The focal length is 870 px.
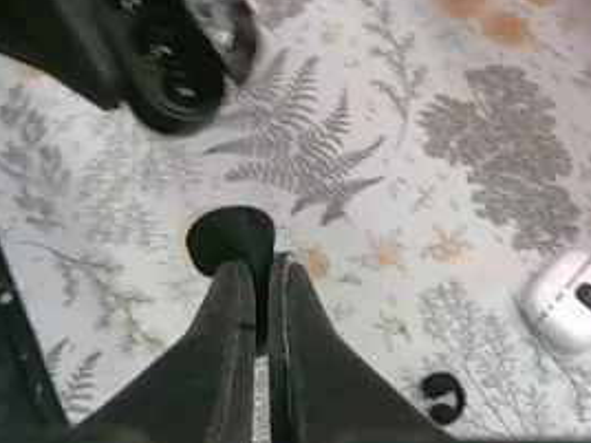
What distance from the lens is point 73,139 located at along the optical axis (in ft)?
1.731

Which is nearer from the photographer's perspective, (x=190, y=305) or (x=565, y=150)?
(x=190, y=305)

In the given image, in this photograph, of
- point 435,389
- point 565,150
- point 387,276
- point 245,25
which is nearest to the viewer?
point 245,25

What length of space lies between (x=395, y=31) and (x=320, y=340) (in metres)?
0.485

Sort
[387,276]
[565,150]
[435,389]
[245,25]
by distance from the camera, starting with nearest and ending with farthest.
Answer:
[245,25]
[435,389]
[387,276]
[565,150]

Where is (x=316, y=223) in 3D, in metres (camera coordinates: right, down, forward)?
(0.012, 0.001, 0.506)

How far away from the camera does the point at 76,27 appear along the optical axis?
0.733 ft

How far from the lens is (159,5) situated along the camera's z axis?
8.94 inches

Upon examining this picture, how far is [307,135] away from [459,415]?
187 millimetres

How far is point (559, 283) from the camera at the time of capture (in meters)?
0.468

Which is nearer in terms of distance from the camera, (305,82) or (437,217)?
(437,217)

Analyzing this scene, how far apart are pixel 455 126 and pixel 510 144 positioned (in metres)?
0.035

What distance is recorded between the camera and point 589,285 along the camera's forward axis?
466mm

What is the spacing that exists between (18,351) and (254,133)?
18.7 cm

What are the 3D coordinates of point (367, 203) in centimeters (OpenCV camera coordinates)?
(4.2, -1.1, 51.2)

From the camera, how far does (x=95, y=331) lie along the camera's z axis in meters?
0.476

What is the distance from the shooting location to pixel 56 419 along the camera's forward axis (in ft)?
1.499

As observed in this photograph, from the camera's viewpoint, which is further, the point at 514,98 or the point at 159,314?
the point at 514,98

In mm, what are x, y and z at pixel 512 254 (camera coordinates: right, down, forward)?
(124, 18, 500)

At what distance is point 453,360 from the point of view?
18.62 inches

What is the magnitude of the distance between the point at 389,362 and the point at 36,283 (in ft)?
0.658

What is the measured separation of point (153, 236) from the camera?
501mm
